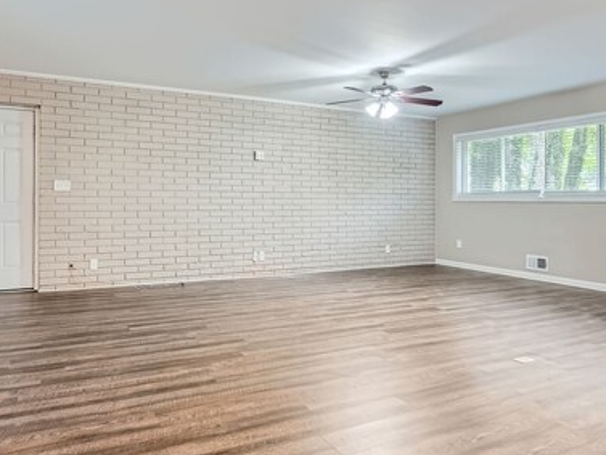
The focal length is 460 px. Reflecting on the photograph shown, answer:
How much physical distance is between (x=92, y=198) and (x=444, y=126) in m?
5.70

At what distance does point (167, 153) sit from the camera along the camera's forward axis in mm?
5813

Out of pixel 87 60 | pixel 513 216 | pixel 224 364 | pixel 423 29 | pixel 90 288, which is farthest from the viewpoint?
pixel 513 216

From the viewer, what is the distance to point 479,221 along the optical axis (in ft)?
24.5

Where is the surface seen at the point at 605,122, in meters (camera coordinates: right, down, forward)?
(3.63, -1.29, 5.89)

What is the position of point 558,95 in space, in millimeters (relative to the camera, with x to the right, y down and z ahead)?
(3329, -1754, 6321)

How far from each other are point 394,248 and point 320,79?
3.45m

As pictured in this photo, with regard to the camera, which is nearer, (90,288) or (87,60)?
(87,60)

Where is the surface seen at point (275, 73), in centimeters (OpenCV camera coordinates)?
(-32, -175, 512)

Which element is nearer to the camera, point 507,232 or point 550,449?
point 550,449

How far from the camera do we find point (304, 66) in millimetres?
4888

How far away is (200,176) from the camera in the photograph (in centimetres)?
605

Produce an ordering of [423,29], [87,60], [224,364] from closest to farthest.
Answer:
[224,364] < [423,29] < [87,60]

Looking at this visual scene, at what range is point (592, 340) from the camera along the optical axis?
3.93 meters

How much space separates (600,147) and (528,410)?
4.59m

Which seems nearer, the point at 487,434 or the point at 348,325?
the point at 487,434

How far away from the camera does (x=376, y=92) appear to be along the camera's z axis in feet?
17.7

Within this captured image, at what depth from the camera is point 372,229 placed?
299 inches

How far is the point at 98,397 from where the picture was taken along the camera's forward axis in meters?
2.52

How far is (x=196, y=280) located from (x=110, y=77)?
2762 mm

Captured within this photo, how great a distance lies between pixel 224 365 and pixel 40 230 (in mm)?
3349

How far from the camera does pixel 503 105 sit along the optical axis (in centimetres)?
700

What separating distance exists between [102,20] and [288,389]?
308cm
